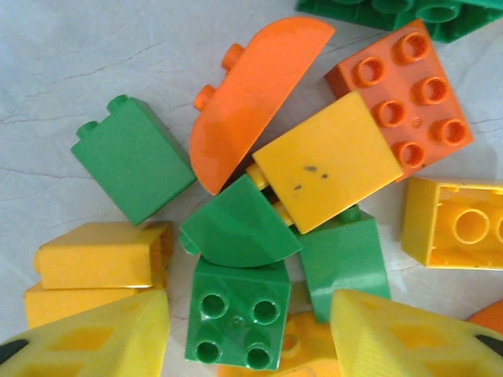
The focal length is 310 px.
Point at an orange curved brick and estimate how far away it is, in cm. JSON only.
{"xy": [256, 94], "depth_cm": 9.5}
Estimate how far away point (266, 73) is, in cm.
9.4
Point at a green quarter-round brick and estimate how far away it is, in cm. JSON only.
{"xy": [236, 232], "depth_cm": 10.1}
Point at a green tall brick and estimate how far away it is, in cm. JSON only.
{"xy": [134, 161], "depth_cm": 11.4}
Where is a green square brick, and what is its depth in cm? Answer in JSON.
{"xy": [236, 314], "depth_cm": 9.8}
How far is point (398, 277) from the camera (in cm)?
13.7
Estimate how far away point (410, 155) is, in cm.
10.8
